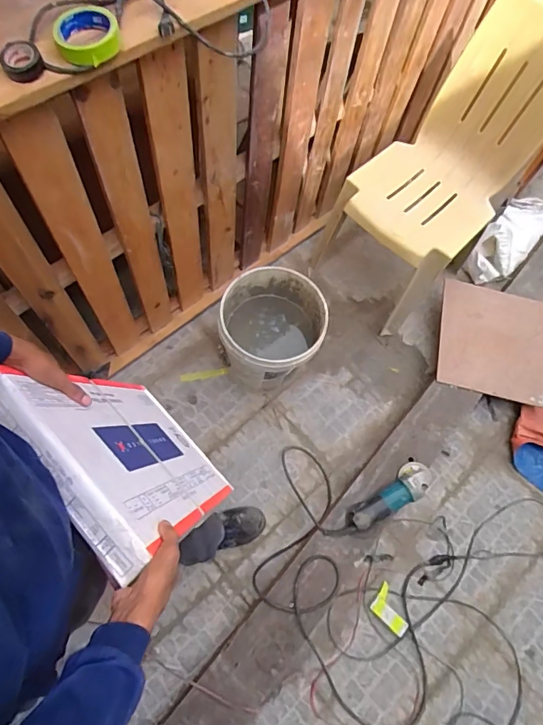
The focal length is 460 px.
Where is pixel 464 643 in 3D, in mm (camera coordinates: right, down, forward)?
(545, 795, 1310)

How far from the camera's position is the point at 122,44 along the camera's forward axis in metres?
0.716

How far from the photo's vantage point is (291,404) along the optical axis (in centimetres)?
154.5

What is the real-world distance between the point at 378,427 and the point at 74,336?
3.242 feet

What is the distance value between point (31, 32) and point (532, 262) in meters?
1.694

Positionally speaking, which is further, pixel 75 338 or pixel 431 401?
pixel 431 401

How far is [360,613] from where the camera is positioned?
4.276ft

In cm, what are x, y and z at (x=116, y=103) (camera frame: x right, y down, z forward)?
(-27.2, -45.3, 79.7)

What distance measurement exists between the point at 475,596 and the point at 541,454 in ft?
1.641

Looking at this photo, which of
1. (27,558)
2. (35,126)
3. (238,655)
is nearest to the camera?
(27,558)

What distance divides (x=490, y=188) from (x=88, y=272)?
1192 millimetres

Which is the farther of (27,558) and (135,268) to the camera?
(135,268)

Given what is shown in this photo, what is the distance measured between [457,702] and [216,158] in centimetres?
154.9

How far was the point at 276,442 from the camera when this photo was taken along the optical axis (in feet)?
4.825

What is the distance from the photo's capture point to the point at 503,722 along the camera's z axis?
49.02 inches

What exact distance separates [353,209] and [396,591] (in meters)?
1.132

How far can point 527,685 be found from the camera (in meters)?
1.284

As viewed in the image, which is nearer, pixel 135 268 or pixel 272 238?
pixel 135 268

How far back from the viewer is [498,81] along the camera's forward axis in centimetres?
125.2

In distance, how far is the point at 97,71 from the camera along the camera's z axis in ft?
2.248

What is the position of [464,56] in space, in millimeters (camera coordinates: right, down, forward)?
(516, -821, 1246)

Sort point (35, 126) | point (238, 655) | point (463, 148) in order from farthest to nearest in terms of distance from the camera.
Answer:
point (463, 148) > point (238, 655) > point (35, 126)

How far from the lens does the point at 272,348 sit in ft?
4.547
